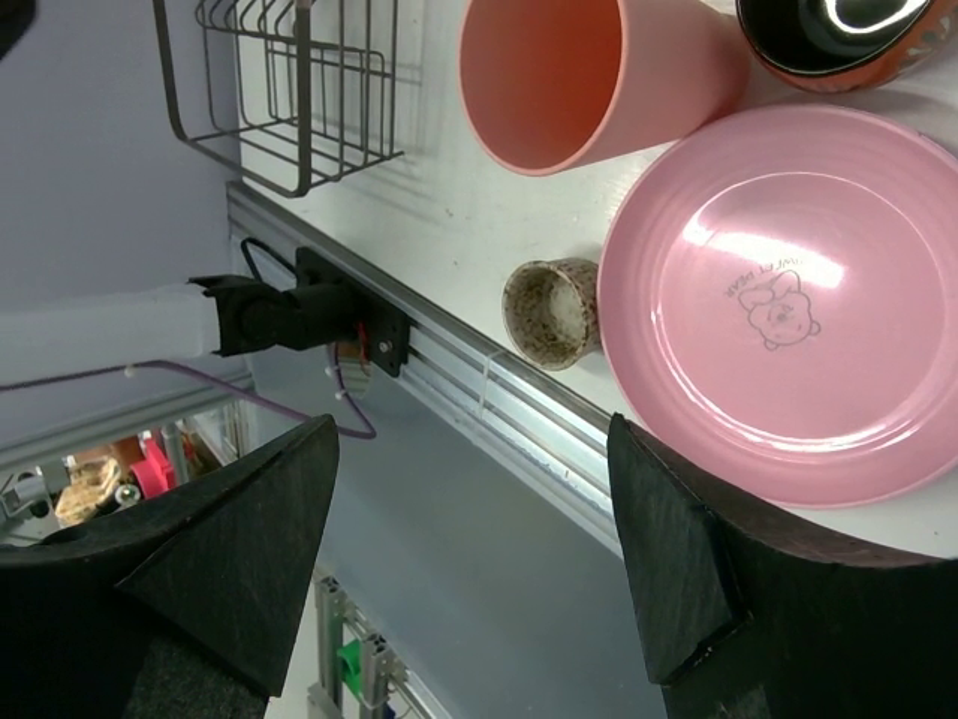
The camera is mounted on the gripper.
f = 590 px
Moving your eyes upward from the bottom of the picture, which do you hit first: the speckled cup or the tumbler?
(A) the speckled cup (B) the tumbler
(A)

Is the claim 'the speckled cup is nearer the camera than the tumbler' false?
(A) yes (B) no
(A)

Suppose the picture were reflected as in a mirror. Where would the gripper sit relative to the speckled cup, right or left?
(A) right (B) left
(A)

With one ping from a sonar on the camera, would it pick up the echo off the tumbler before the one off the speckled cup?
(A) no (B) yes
(B)

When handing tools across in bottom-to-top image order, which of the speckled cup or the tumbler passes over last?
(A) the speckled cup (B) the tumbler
(B)

